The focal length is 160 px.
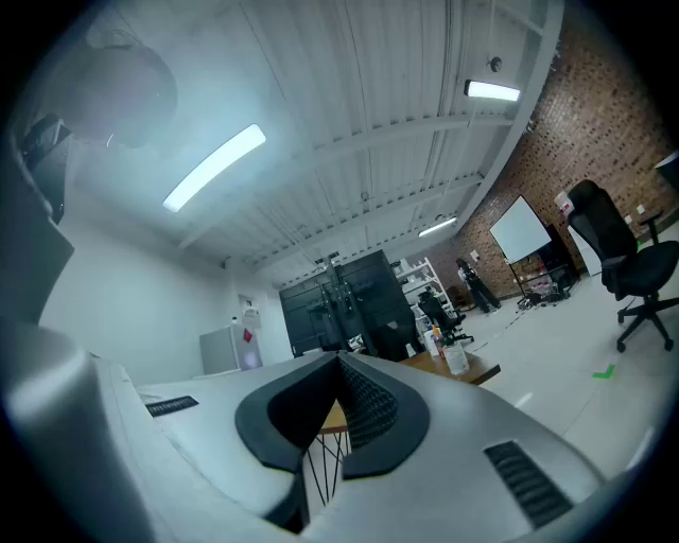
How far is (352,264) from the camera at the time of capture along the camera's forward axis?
5.478 ft

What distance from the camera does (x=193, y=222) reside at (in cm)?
178.2

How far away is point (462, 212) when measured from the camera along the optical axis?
3.942 metres

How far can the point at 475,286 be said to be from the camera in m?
3.649

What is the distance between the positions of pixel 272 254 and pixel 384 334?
2.649m

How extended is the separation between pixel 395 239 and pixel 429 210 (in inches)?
48.64

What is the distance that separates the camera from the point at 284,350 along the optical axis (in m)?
3.027

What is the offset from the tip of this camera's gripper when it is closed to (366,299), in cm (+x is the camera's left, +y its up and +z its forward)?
(-28.3, -21.6, 139.1)

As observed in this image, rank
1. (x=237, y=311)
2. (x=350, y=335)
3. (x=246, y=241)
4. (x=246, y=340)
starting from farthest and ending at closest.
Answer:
(x=246, y=241) > (x=237, y=311) > (x=246, y=340) > (x=350, y=335)

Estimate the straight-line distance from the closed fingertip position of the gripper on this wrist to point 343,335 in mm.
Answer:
1331

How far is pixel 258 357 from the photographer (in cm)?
183.8

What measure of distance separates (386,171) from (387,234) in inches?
82.82

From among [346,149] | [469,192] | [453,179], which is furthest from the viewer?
[469,192]

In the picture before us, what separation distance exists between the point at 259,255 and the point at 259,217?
40.03 inches

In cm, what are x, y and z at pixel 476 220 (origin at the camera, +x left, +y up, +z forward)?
(-391.1, 143.9, 356.7)

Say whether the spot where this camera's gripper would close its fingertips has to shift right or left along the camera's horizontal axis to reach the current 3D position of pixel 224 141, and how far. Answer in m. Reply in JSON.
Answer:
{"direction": "left", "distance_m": 1.141}

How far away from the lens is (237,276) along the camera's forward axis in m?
2.677

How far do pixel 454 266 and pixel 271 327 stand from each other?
17.607 ft

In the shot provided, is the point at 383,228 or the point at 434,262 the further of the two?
the point at 434,262

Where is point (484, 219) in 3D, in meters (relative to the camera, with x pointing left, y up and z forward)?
(-3.907, 1.393, 3.288)

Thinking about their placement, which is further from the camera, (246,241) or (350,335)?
(246,241)

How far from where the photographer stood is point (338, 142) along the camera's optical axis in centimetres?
161.3

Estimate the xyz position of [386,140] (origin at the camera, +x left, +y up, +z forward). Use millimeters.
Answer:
(-593, 1575, 1577)

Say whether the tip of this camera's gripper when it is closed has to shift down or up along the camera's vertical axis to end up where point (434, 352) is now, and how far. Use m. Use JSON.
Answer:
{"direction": "down", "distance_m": 0.412}

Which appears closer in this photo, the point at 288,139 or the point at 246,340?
the point at 288,139

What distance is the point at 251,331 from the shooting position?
1.956 metres

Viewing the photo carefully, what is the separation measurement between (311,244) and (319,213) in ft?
2.220
